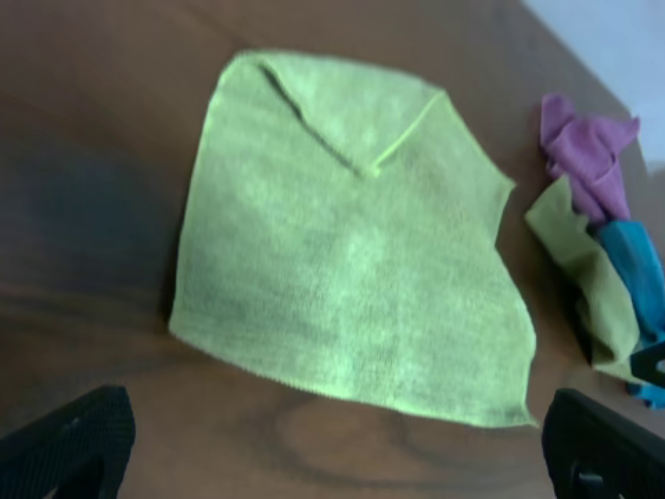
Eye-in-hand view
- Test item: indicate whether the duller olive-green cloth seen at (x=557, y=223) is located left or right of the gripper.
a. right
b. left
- a
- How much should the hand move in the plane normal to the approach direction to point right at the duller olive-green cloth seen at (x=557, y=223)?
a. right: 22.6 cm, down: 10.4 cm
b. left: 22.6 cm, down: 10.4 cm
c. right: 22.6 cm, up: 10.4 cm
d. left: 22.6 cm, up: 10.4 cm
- a
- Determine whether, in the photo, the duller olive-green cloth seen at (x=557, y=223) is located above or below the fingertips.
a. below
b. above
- b
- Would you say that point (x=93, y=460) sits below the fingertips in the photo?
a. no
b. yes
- b
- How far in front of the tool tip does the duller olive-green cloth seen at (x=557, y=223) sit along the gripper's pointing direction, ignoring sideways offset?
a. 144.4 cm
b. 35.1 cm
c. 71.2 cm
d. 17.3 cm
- b
